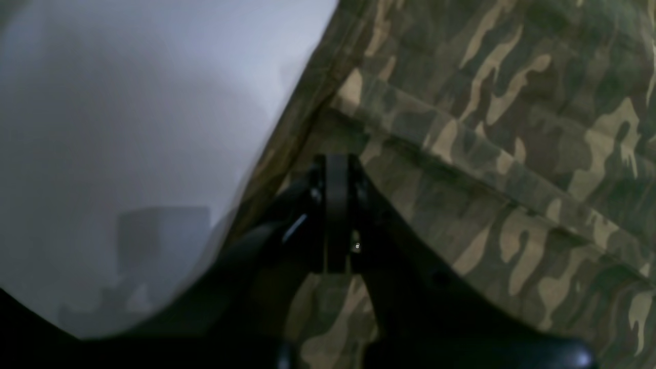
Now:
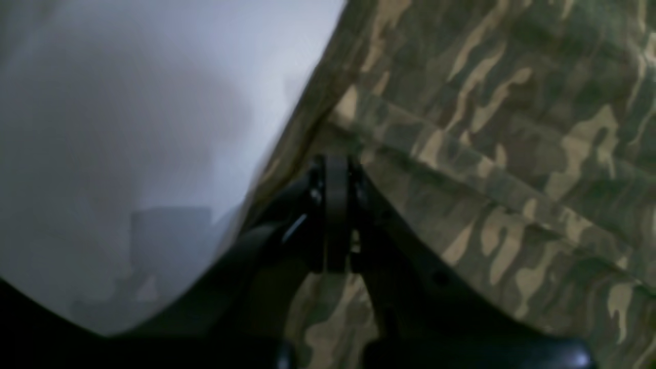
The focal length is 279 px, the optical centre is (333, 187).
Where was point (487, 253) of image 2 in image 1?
[506, 260]
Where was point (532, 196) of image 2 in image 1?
[556, 195]
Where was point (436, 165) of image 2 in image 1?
[451, 159]
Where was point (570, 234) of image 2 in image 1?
[597, 239]
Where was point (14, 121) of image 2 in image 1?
out of view
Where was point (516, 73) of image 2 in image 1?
[534, 60]
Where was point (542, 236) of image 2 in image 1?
[568, 241]
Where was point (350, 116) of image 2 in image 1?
[356, 101]
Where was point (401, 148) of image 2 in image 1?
[411, 139]
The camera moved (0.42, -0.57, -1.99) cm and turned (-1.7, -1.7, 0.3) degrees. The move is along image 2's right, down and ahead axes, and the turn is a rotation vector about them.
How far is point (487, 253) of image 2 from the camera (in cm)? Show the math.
Match in image 1: (506, 260)
Lens distortion: small
Corrected for the turn = (506, 260) rotated by (1.7, 1.7, -0.3) degrees = (517, 252)
Parallax in x = 517 - 487 = 30 px
Pixels from centre = 517 - 333 = 184 px
Depth = (focal length · move right - pixels from centre · move ahead) / parallax = (279 · 0.42 - 184 · (-1.99)) / 30 = (117.18 - (-366.16)) / 30 = 483.34 / 30 = 16.1 cm
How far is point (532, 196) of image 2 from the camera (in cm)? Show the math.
Match in image 1: (556, 195)
Lens distortion: small
Corrected for the turn = (556, 195) rotated by (1.7, 1.7, -0.3) degrees = (570, 186)
Parallax in x = 570 - 532 = 38 px
Pixels from centre = 570 - 333 = 237 px
Depth = (focal length · move right - pixels from centre · move ahead) / parallax = (279 · 0.42 - 237 · (-1.99)) / 38 = (117.18 - (-471.63)) / 38 = 588.81 / 38 = 15.5 cm
